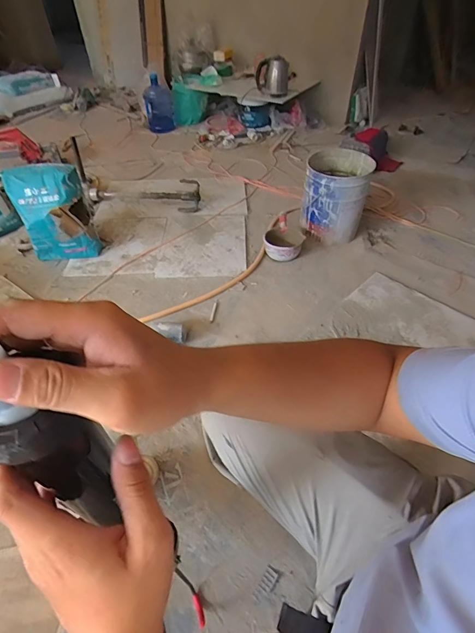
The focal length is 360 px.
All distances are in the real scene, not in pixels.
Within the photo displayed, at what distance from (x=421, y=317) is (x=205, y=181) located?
124.5cm

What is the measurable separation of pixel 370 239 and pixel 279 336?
2.387ft

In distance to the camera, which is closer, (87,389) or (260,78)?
(87,389)

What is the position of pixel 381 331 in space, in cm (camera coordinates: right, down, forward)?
(51.0, 5.3, 125.9)

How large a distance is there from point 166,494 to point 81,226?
1.073 meters

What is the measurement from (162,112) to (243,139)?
61.7cm

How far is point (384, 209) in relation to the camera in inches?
71.10

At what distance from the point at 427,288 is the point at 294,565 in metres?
1.110

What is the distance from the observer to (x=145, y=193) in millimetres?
1803

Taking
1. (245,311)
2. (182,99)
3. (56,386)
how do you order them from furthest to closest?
(182,99) → (245,311) → (56,386)

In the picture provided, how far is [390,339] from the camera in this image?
4.099 feet

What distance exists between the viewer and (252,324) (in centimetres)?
131.4

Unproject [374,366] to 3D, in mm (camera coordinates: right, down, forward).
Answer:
(132, 48, 342)

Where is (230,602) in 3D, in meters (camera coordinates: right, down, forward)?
(-0.016, 0.610, 0.757)

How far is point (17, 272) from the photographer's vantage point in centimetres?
152.3

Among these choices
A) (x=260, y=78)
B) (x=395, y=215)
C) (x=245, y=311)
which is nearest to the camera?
(x=245, y=311)

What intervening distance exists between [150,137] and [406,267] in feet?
6.429

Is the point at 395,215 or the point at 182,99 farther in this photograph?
the point at 182,99

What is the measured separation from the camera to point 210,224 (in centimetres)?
173.4

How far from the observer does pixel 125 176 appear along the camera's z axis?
6.938 ft

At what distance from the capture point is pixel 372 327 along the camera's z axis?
1269 mm

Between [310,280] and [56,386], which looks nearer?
[56,386]

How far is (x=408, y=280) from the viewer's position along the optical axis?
1447 mm
